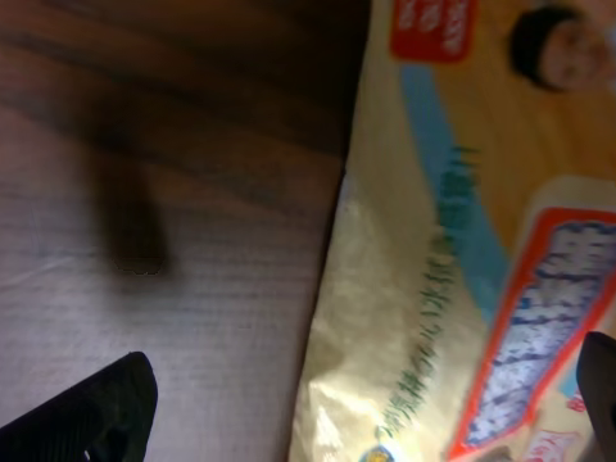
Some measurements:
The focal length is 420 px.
How far ahead of the fingertips is the snack bag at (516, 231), measured along the gripper's pointing direction in centimetres? Round it. 2 cm
Please check if the fingers are aligned to the snack bag within 2.5 cm. Write 1 for yes and 0 for no. 0
